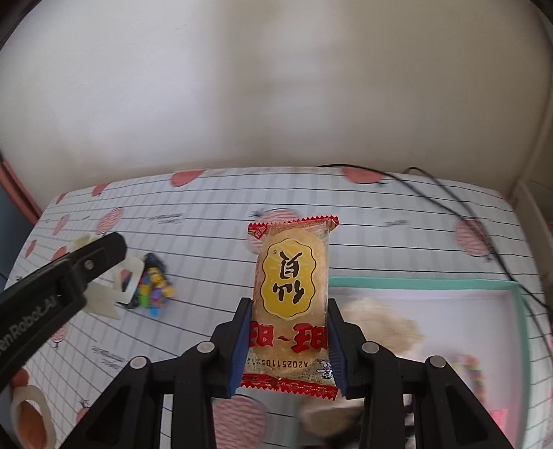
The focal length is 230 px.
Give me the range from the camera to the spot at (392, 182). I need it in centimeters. Approximately 28.0 cm.
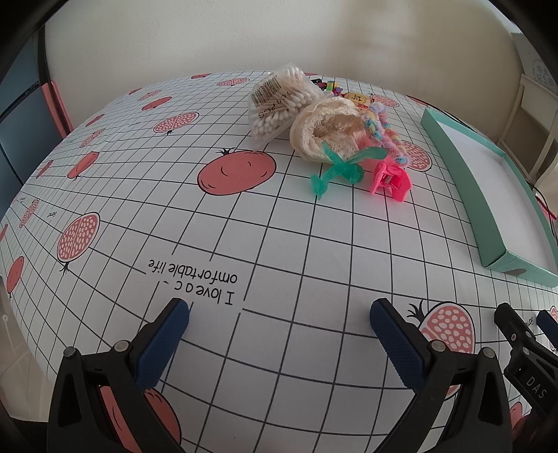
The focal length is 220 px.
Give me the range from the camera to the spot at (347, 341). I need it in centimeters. Approximately 9.6 cm.
